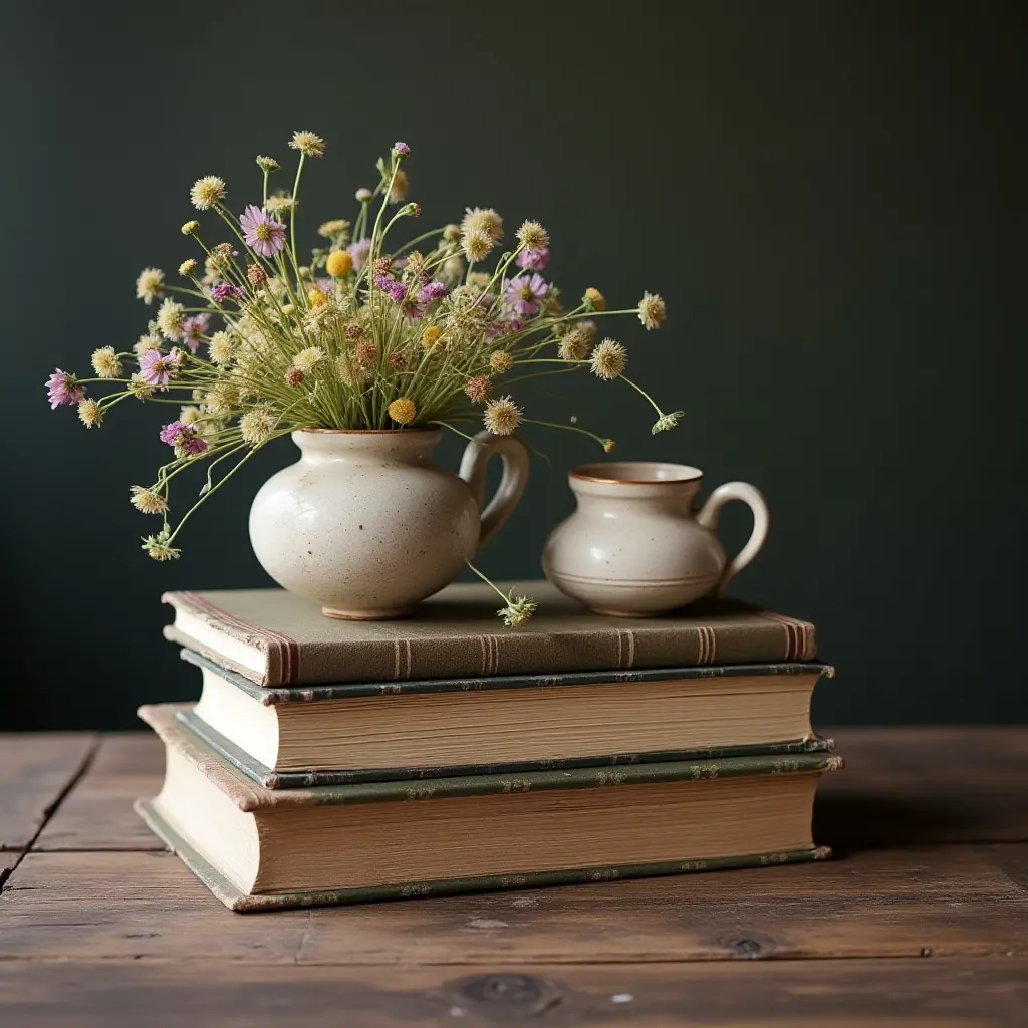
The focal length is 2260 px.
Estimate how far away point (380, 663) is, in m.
0.795
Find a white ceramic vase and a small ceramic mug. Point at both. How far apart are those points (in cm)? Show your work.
White ceramic vase: at (379, 517), depth ≈ 82.9 cm
Small ceramic mug: at (646, 539), depth ≈ 85.5 cm
Difference across the image ≈ 10.0 cm
Depth difference = 85.5 − 82.9 = 2.6 cm
Total distance = √(difference across the image² + depth difference²) = √(10.0² + 2.6²) = 10.3 cm
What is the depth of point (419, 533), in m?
0.832
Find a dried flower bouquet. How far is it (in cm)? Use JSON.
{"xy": [340, 332], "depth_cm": 82.7}
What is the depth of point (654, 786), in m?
0.840
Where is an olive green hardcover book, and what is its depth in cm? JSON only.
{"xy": [471, 822], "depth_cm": 81.2}
